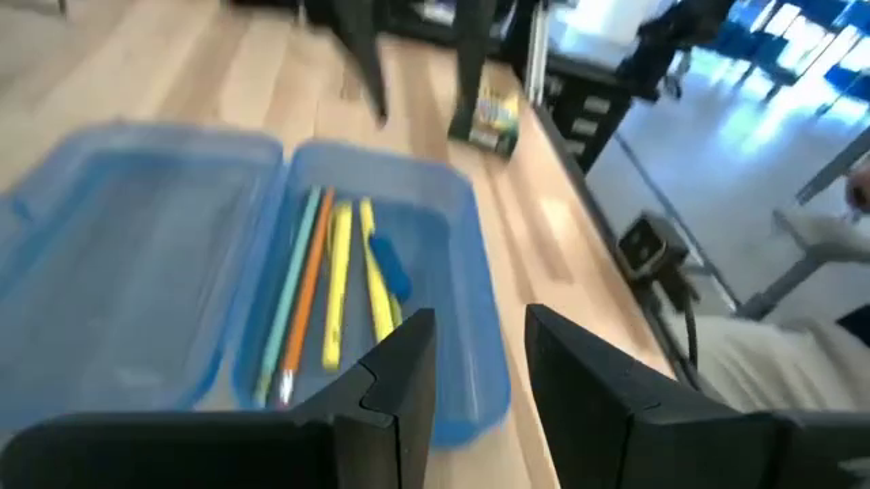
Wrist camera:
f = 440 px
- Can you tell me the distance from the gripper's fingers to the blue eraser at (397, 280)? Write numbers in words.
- one hundred ninety-two millimetres
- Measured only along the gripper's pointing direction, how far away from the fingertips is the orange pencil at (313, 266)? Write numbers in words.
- one hundred seventy-six millimetres
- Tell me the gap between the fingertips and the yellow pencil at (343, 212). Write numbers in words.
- two hundred forty-four millimetres
